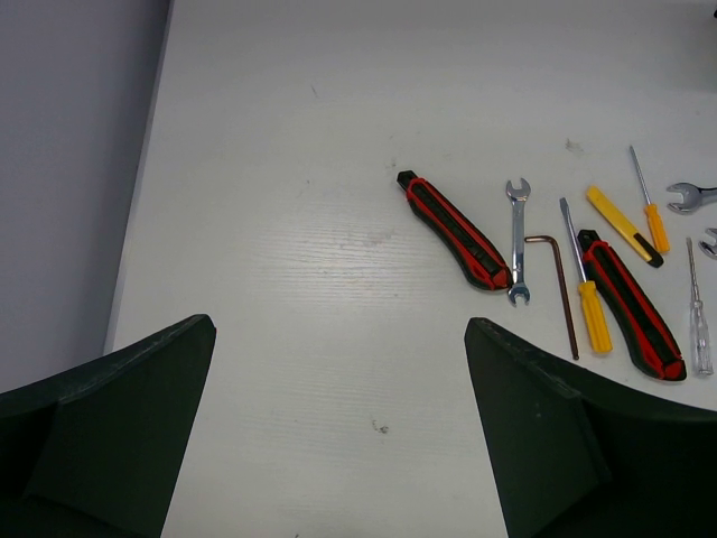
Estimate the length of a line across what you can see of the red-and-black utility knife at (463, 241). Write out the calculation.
Real size ≈ 15.5 cm
Edges: (407, 171), (501, 289)
Apparent size = √((501 - 407)² + (289 - 171)²) = 151 px
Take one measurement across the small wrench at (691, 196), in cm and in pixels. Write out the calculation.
Real size ≈ 2.9 cm
Edges: (691, 184), (691, 212)
Apparent size = 212 - 184 = 28 px
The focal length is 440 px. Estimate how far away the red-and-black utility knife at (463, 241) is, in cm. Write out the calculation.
Distance from the camera = focal length · real size / apparent size = 440 · 15.5 / 151 = 45.2 cm
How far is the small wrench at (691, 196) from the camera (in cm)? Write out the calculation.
Distance from the camera = focal length · real size / apparent size = 440 · 2.9 / 28 = 45.6 cm
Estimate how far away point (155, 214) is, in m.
0.487
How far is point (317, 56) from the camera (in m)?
0.522
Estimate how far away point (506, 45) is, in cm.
50.4
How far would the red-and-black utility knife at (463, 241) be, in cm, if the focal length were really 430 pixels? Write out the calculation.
Distance from the camera = focal length · real size / apparent size = 430 · 15.5 / 151 = 44.1 cm
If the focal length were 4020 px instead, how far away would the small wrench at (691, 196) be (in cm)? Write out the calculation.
Distance from the camera = focal length · real size / apparent size = 4020 · 2.9 / 28 = 416.4 cm
